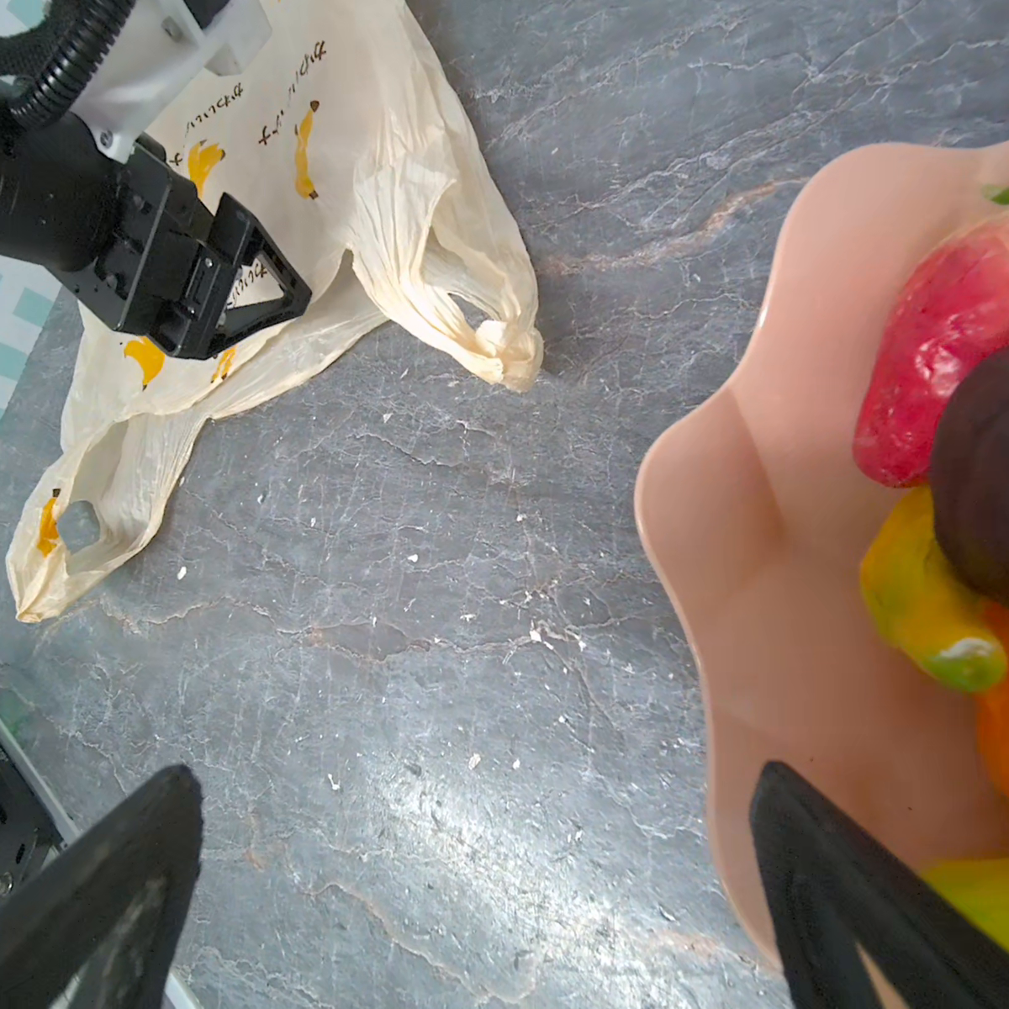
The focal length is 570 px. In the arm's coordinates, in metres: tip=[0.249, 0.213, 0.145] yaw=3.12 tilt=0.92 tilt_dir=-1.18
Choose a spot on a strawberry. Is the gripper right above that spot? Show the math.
Strawberry: pixel (976, 330)
Going straight down, the gripper lands at: (650, 763)
Offset right in the image: about 0.102 m
Offset up in the image: about 0.097 m
Image right, in the arm's axes = (cos(yaw), sin(yaw)) = (cos(3.12), sin(3.12)) = (-1.000, 0.022)
Image up, in the arm's axes = (-sin(yaw), cos(yaw)) = (-0.022, -1.000)
Move = offset right * image right + offset up * image up = 0.102 * (-1.000, 0.022) + 0.097 * (-0.022, -1.000) = (-0.104, -0.095) m
Goal = tip + move = (0.249, 0.213) + (-0.104, -0.095) = (0.145, 0.118) m
Length of the move = sqrt((-0.104)^2 + (-0.095)^2) = 0.141 m
Lined up (within 0.02 m)? 0.141 >= 0.02, so no
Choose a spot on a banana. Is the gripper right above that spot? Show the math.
Banana: pixel (923, 593)
Going straight down, the gripper lands at: (650, 763)
Offset right in the image: about 0.081 m
Offset up in the image: about 0.042 m
Image right, in the arm's axes = (cos(yaw), sin(yaw)) = (cos(3.12), sin(3.12)) = (-1.000, 0.022)
Image up, in the arm's axes = (-sin(yaw), cos(yaw)) = (-0.022, -1.000)
Move = offset right * image right + offset up * image up = 0.081 * (-1.000, 0.022) + 0.042 * (-0.022, -1.000) = (-0.082, -0.040) m
Goal = tip + move = (0.249, 0.213) + (-0.082, -0.040) = (0.167, 0.173) m
Length of the move = sqrt((-0.082)^2 + (-0.040)^2) = 0.091 m
Lined up (within 0.02 m)? 0.091 >= 0.02, so no
